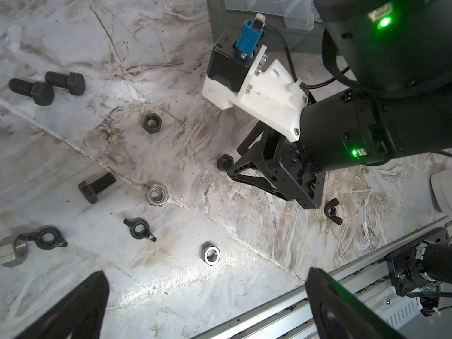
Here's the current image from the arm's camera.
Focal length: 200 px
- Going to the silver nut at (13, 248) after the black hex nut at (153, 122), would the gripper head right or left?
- left
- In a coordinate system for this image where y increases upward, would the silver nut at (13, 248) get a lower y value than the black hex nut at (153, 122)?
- yes
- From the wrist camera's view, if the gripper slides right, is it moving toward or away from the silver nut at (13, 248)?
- away from
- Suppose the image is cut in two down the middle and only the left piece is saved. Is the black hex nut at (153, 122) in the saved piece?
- yes
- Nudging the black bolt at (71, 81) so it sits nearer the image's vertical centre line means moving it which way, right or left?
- right
